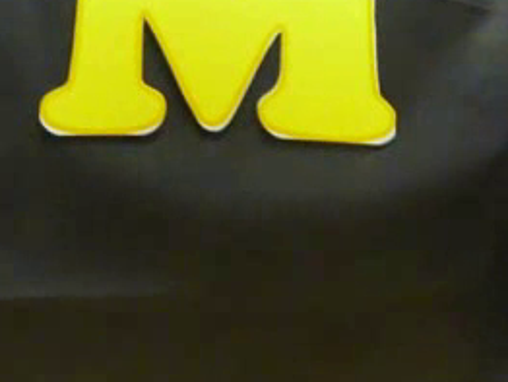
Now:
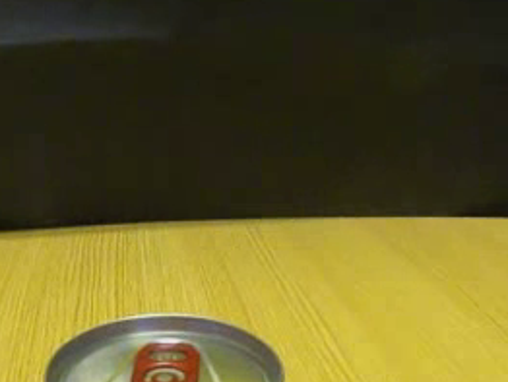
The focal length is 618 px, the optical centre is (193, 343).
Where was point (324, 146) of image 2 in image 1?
[316, 363]
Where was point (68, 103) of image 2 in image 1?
[121, 335]
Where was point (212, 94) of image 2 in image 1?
[231, 328]
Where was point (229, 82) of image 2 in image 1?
[244, 318]
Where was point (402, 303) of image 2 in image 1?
out of view
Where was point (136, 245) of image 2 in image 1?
out of view
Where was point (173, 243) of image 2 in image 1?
out of view
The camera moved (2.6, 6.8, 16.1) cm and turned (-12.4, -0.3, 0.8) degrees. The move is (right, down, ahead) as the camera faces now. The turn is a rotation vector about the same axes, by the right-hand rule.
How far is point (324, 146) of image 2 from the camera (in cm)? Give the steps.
Match in image 1: (316, 363)
Lens distortion: too large to triangulate
Estimated depth ≈ 48.7 cm
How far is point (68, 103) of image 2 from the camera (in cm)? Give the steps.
Match in image 1: (121, 335)
Lens distortion: too large to triangulate
Estimated depth ≈ 43.3 cm
